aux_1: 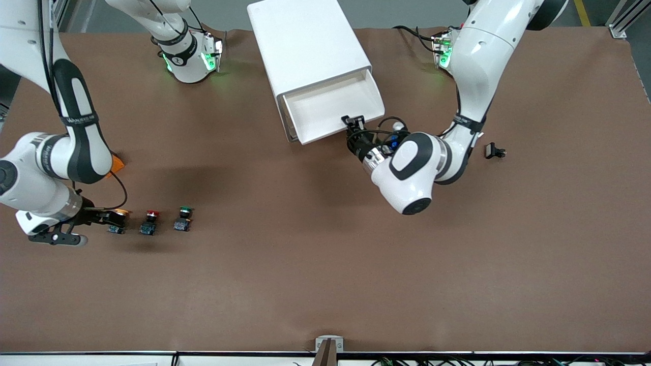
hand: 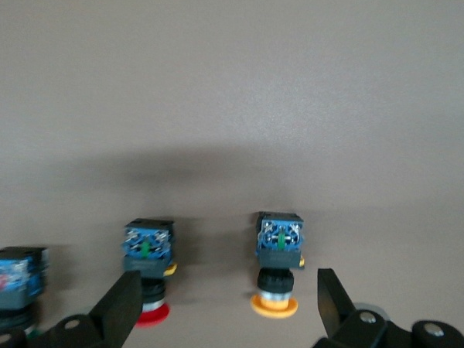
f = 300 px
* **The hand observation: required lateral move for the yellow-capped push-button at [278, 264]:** right
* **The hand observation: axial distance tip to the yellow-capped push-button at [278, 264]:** 6.1 cm
